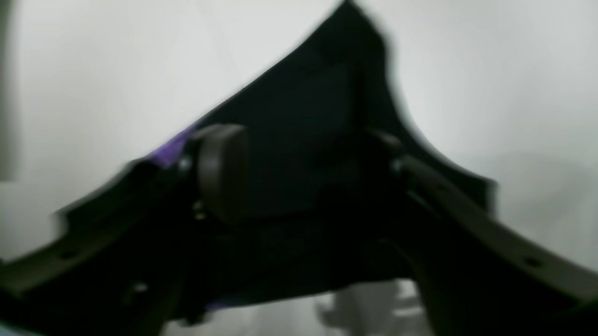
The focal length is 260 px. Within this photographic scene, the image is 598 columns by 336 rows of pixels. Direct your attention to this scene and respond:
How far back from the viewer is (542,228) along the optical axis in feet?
0.547

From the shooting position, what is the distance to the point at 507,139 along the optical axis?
17.7 cm

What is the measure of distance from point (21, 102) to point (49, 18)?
6.27 inches

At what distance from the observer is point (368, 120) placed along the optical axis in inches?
7.42

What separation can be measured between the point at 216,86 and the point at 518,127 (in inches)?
10.66

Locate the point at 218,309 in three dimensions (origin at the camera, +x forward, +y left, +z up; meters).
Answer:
(0.256, 0.081, -0.142)

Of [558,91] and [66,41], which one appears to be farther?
[66,41]

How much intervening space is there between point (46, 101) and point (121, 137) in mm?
215

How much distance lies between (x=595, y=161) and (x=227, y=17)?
33.4 cm

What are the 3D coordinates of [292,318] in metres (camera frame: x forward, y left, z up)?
(0.233, 0.006, -0.137)

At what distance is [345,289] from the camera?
215 mm

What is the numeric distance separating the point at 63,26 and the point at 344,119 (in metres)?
0.510

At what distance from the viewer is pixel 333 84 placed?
19.6 centimetres

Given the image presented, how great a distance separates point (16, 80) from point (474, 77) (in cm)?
72.1

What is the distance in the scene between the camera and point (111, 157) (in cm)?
34.7

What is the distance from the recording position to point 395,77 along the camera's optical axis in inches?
8.22

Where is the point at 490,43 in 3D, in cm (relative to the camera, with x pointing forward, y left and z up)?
(18.5, -13.9, 9.1)

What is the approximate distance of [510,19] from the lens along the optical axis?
18.1cm

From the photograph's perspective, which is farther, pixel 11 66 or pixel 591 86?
pixel 11 66

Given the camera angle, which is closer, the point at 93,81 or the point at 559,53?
the point at 559,53

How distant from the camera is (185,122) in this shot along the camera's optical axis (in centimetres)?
29.6
